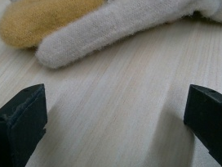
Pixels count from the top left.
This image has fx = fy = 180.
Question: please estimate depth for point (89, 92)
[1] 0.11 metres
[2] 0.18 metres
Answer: 1

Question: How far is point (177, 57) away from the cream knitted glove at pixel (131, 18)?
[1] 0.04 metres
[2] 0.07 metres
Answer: 1

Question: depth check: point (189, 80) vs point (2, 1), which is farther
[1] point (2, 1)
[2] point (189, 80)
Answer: 1

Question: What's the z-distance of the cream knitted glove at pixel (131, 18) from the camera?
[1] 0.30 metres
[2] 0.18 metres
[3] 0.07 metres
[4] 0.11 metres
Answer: 4

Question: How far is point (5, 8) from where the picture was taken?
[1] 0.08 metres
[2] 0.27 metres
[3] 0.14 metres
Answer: 3

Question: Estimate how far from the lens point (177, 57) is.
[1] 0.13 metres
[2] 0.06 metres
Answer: 1

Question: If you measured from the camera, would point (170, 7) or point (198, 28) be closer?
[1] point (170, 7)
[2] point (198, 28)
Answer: 1

